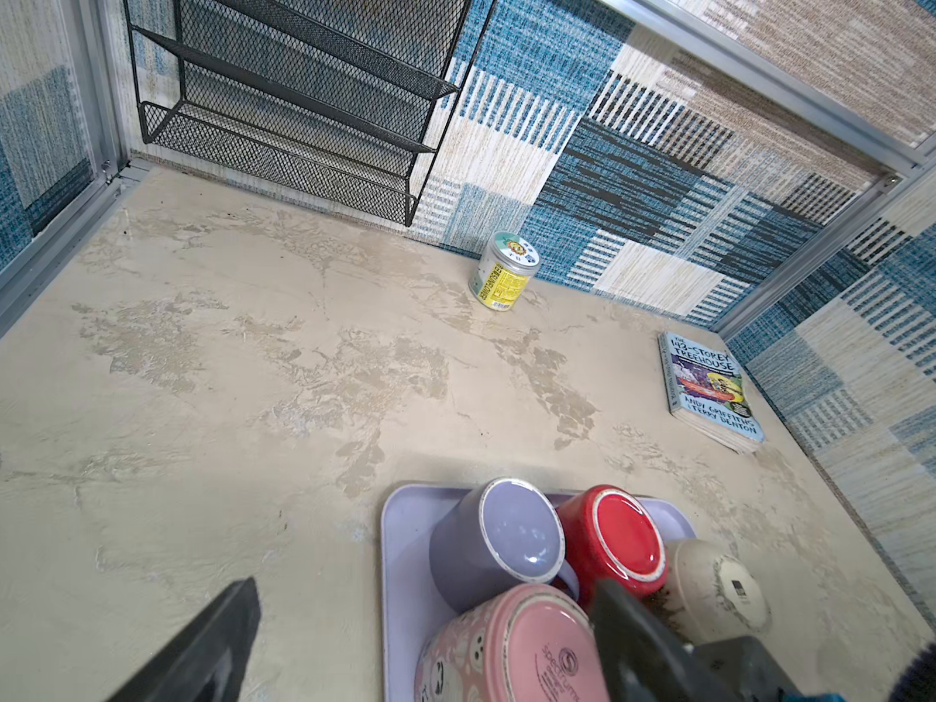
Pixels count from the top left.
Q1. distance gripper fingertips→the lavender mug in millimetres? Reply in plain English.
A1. Approximately 219 millimeters.

